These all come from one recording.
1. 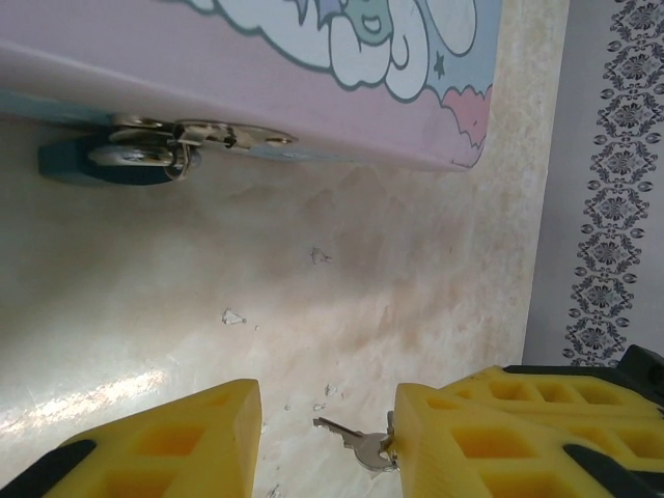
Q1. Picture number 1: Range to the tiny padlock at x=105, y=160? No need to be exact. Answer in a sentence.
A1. The tiny padlock at x=105, y=160 sits 8 cm from the camera.

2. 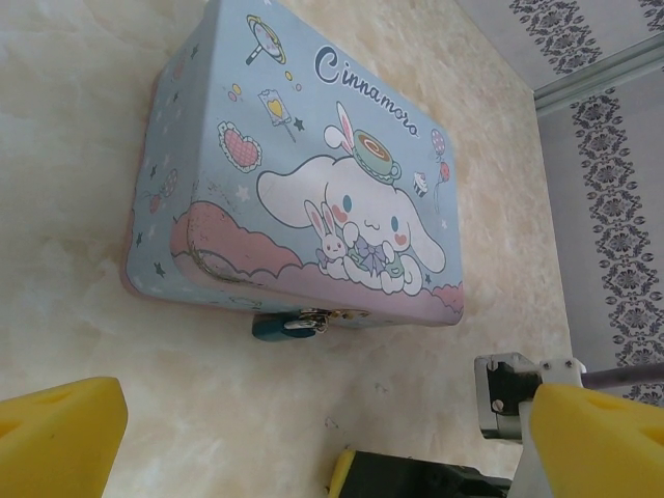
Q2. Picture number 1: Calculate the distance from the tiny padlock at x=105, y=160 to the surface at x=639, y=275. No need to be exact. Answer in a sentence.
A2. Between the tiny padlock at x=105, y=160 and the surface at x=639, y=275, the distance is 63 cm.

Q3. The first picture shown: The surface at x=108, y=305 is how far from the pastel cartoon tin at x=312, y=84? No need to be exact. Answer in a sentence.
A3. distance from the pastel cartoon tin at x=312, y=84 to the surface at x=108, y=305 is roughly 9 cm

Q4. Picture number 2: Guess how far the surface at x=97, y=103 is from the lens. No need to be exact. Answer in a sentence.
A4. The surface at x=97, y=103 lies at roughly 19 cm from the camera.

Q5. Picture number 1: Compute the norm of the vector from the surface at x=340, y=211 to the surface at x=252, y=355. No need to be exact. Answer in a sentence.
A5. The distance separating the surface at x=340, y=211 and the surface at x=252, y=355 is roughly 8 cm.

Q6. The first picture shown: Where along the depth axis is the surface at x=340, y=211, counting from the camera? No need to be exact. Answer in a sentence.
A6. The surface at x=340, y=211 sits 20 cm from the camera.

